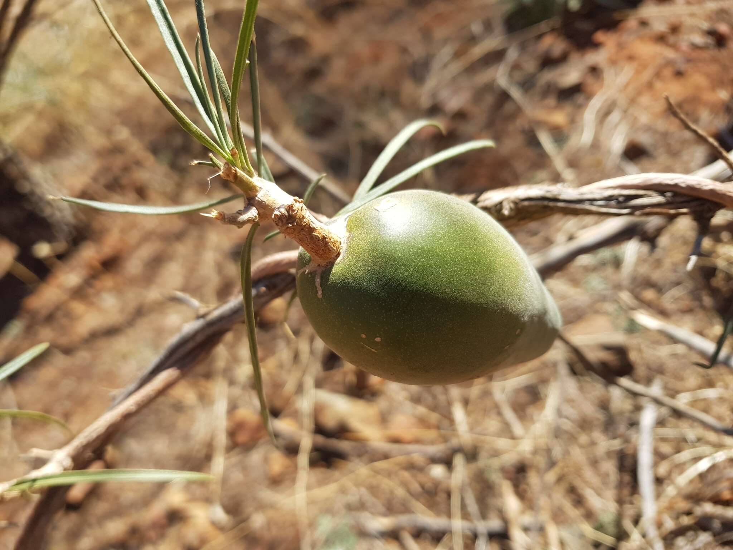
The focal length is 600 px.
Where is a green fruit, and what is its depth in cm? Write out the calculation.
Location: (428, 292)
Opposite edges: (298, 270), (560, 318)
Span in pixels = √((560 − 298)² + (318 − 270)²) = 266 px
Real span ≈ 6.1 cm
Distance from the camera = focal length × real span ÷ span in pixels = 600 × 6.1 ÷ 266 = 13.8 cm
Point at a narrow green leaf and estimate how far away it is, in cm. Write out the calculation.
Location: (252, 326)
Opposite edges: (252, 225), (272, 440)
Span in pixels = √((272 − 252)² + (440 − 225)²) = 216 px
Real span ≈ 5.1 cm
Distance from the camera = focal length × real span ÷ span in pixels = 600 × 5.1 ÷ 216 = 14.2 cm
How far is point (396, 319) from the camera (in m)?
0.13
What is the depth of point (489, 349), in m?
0.14
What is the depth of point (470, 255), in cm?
13.8
